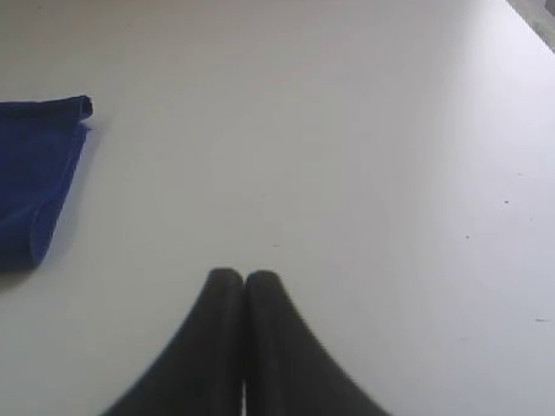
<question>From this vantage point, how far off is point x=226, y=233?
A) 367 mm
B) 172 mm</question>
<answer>A</answer>
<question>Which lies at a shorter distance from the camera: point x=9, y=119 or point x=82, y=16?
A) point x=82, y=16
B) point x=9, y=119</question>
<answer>B</answer>
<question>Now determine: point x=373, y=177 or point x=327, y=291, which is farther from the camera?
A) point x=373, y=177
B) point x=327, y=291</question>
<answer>A</answer>
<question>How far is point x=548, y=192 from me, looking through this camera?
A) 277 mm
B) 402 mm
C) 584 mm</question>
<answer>B</answer>
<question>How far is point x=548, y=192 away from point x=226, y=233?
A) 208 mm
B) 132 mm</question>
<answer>A</answer>
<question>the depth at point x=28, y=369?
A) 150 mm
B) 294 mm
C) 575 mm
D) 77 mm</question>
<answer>B</answer>
